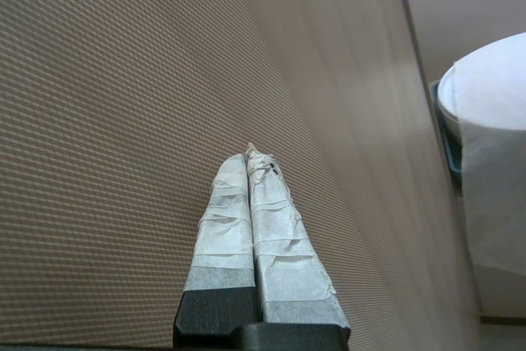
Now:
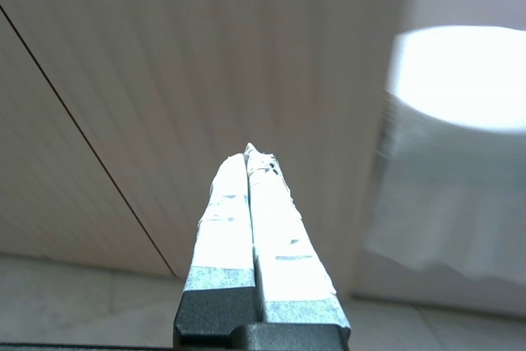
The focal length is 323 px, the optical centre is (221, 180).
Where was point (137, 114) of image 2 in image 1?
hidden
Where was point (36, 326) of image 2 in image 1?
out of view
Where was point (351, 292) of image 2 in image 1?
[477, 314]
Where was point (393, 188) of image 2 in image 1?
[480, 198]
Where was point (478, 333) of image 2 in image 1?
out of view
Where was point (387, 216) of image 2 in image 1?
[485, 226]
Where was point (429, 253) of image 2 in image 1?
out of view
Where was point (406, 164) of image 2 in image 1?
[484, 174]
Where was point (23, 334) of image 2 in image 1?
out of view
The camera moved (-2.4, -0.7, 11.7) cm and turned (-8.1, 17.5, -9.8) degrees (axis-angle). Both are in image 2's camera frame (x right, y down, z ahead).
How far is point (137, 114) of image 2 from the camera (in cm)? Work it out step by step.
Match in image 1: hidden, so can't triangulate
Depth: about 44.9 cm
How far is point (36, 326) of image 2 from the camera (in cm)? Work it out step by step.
Match in image 1: out of view, so can't triangulate
Depth: about 88.0 cm
